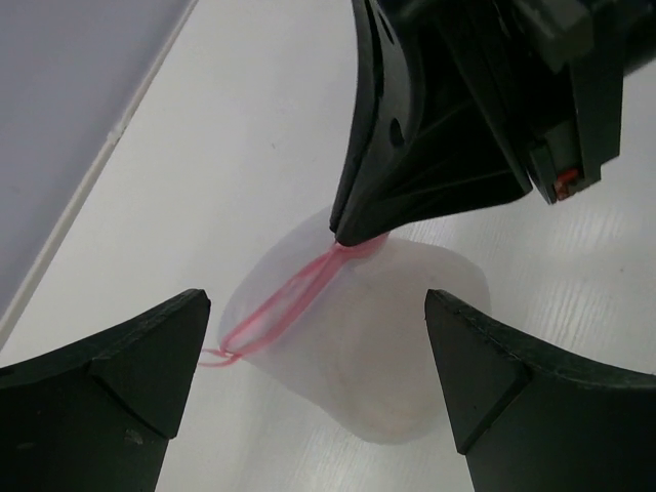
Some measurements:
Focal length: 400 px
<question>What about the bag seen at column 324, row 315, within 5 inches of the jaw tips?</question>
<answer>No</answer>
